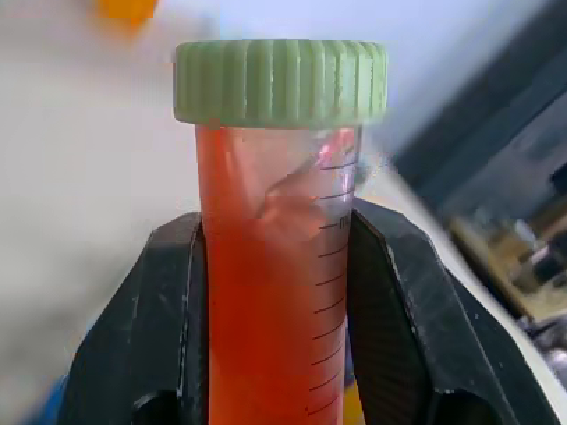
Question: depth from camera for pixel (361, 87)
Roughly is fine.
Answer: I'd estimate 8 centimetres.

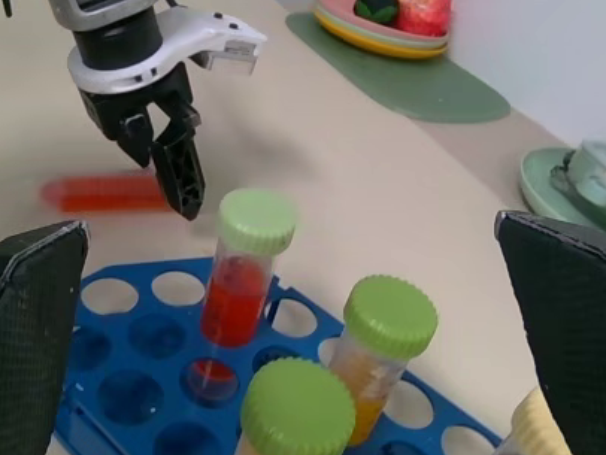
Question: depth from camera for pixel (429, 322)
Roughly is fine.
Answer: I'd estimate 23 centimetres.

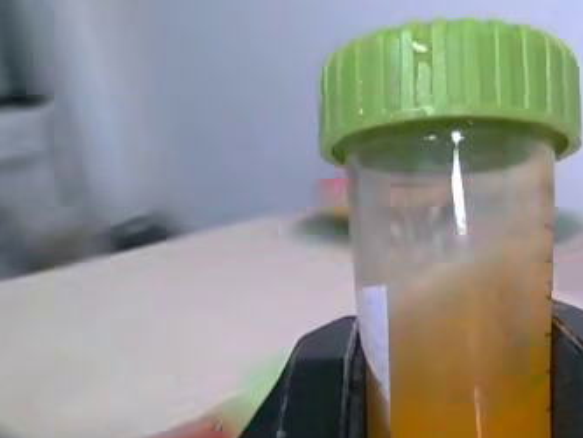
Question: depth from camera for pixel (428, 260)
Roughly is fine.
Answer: I'd estimate 8 centimetres.

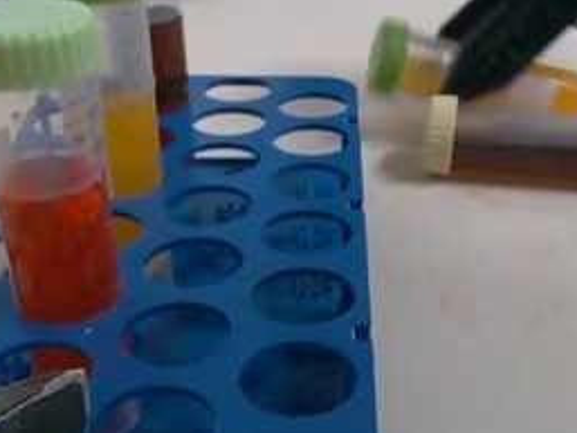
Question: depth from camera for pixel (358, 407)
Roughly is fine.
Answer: I'd estimate 19 centimetres.

